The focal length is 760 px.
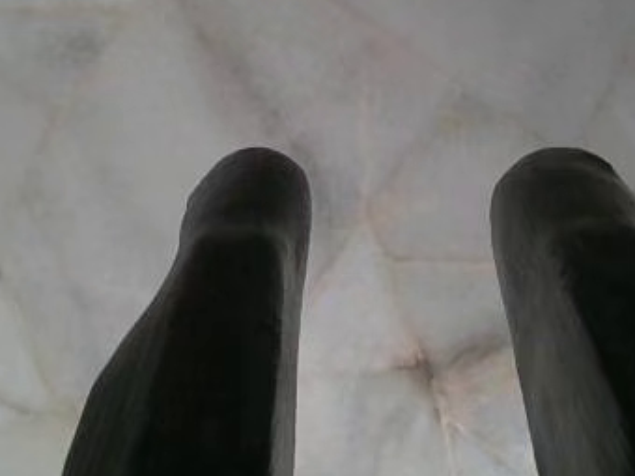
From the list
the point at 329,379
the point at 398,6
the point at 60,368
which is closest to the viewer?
the point at 398,6

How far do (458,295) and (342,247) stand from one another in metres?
0.104

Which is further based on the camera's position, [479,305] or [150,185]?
[150,185]

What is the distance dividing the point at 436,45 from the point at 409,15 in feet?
0.106

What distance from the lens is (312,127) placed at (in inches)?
25.32

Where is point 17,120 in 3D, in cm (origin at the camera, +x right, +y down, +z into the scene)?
(-28.4, -11.2, 73.3)

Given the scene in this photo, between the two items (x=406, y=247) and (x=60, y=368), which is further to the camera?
(x=60, y=368)

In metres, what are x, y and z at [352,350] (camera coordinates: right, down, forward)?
(0.029, 0.094, 0.665)

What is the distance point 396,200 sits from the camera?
0.632 m

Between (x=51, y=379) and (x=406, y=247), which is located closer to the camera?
(x=406, y=247)

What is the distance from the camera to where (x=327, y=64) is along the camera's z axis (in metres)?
0.630

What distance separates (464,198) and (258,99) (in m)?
0.193

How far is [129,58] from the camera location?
2.243ft

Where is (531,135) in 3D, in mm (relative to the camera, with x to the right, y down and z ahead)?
(168, -80, 593)

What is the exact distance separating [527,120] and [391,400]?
0.258m

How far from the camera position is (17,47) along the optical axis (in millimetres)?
720

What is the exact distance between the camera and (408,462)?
2.178 feet

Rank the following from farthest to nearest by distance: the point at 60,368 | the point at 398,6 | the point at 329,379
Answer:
the point at 60,368, the point at 329,379, the point at 398,6

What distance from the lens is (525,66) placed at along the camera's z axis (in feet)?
1.922

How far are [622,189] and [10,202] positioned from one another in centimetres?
73.8

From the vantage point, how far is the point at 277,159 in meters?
0.097

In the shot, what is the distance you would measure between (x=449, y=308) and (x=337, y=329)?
0.098m

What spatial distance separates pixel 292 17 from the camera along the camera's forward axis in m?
0.632
